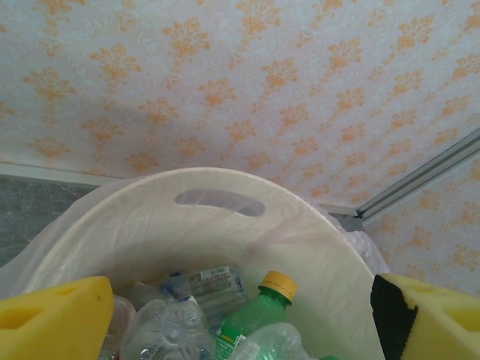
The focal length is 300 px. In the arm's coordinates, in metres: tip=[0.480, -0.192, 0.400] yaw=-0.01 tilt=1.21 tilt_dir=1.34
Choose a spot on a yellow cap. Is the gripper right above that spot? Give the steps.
Yellow cap: pixel (280, 284)
Spot straight below the gripper: (138, 355)
Error right in the picture ≈ 0.109 m
Error up in the picture ≈ 0.063 m
Picture right, in the arm's axes = (cos(yaw), sin(yaw)) = (cos(-0.01), sin(-0.01)) = (1.000, -0.010)
Picture up, in the arm's axes = (-sin(yaw), cos(yaw)) = (0.010, 1.000)
Move = error right · picture right + error up · picture up = 0.109 · (1.000, -0.010) + 0.063 · (0.010, 1.000) = (0.110, 0.062) m
Target = tip + move = (0.480, -0.192) + (0.110, 0.062) = (0.590, -0.130) m
Distance to move = √(0.110² + 0.062²) = 0.126 m
Lined up (within 0.02 m)? 0.126 ≥ 0.02, so no
